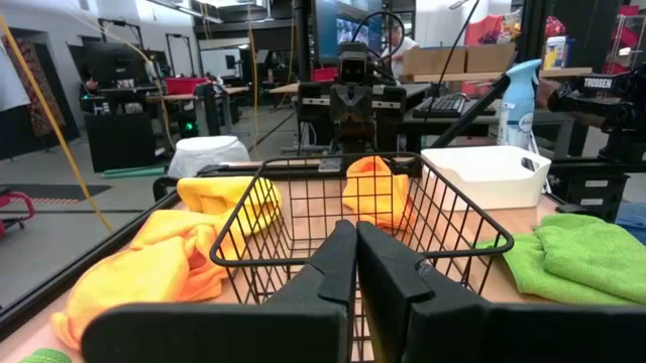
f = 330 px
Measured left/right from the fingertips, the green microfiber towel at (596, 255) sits 293 mm right.
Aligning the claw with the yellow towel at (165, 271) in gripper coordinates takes 185 mm left and 153 mm down.
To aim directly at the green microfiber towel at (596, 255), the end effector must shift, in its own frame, down.
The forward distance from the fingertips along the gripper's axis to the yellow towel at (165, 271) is 201 mm.
